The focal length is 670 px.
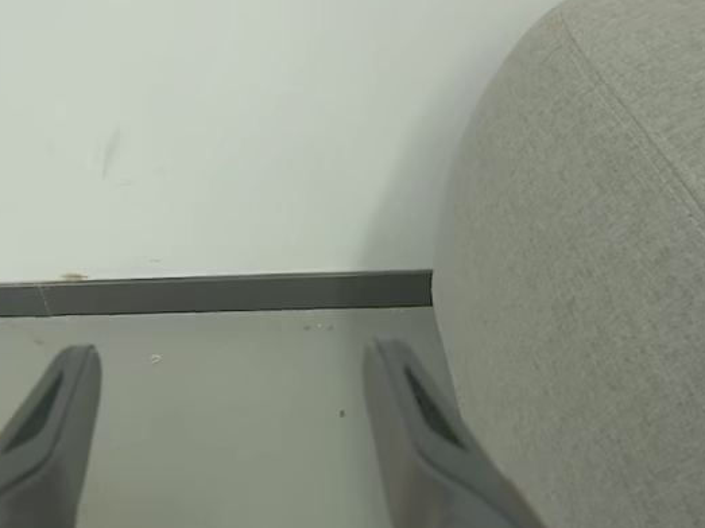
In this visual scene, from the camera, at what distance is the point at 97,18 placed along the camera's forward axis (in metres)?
0.462

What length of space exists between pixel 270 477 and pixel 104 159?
29.9 centimetres

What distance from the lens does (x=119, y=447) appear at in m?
0.548

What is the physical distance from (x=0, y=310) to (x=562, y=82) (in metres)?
0.553

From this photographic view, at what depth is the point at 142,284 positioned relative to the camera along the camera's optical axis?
2.096 ft

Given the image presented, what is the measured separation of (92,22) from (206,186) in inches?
6.30

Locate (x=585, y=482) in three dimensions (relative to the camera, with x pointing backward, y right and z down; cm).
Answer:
(-28.3, 9.1, 8.7)

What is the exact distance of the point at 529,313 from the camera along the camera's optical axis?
1.113 feet

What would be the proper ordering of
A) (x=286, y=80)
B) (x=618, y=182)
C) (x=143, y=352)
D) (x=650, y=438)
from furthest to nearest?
(x=143, y=352)
(x=286, y=80)
(x=618, y=182)
(x=650, y=438)

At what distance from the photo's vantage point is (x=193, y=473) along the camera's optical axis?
1.762 ft

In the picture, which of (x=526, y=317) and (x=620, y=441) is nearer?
(x=620, y=441)

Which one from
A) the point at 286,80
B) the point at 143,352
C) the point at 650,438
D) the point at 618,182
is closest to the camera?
the point at 650,438

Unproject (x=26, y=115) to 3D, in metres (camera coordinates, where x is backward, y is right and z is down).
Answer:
(-0.503, -0.254, -0.121)

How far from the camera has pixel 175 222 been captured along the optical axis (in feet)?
1.944

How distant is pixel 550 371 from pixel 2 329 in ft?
1.808

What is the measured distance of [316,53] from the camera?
0.500 meters

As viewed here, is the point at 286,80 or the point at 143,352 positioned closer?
the point at 286,80

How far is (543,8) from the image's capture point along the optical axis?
49.6 centimetres

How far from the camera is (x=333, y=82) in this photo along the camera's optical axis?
1.700ft

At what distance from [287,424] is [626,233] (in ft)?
1.199

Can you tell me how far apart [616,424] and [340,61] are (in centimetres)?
33.0

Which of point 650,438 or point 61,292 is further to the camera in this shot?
point 61,292

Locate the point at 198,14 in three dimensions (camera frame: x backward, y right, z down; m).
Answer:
(-0.469, -0.105, -0.172)
